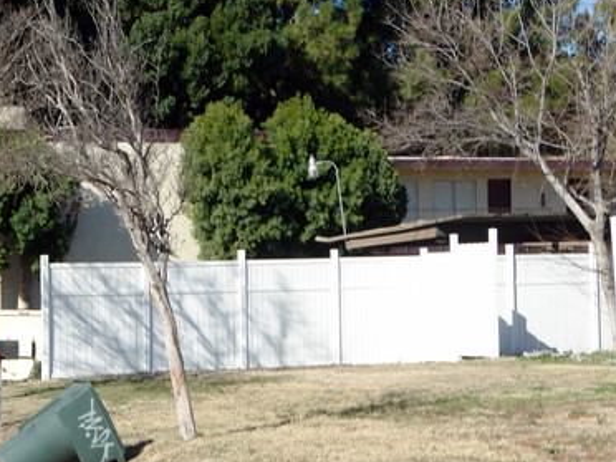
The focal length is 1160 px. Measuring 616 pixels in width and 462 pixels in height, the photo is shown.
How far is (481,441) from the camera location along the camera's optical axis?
11.4 meters

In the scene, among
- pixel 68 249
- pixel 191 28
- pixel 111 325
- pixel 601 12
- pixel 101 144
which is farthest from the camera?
pixel 191 28

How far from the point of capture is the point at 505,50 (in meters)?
24.6

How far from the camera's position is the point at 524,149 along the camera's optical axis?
23.5m

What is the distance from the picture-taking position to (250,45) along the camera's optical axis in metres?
40.0

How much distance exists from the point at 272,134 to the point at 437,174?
682cm

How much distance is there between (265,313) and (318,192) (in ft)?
38.9

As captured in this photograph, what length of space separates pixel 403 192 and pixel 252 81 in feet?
31.1

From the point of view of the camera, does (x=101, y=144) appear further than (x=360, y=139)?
No

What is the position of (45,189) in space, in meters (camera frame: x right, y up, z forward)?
(-6.53, 1.03, 28.66)

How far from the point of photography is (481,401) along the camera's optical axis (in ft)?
48.1

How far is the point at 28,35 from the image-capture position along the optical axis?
2311 cm

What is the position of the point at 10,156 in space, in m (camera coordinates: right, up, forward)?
(-4.33, 1.09, 16.76)

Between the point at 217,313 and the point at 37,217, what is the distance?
9862mm

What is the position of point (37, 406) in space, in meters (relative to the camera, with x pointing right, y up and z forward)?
(-3.59, -2.33, 15.28)

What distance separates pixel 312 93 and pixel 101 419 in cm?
3420

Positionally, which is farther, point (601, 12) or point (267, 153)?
point (267, 153)

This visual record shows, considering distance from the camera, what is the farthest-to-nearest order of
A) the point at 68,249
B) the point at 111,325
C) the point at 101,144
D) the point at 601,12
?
the point at 68,249 > the point at 601,12 > the point at 111,325 > the point at 101,144

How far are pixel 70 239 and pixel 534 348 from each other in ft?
43.2

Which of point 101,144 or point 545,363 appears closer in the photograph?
point 101,144

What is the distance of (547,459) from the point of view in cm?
1045

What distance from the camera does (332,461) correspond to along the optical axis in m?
10.5

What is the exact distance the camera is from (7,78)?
18.4m
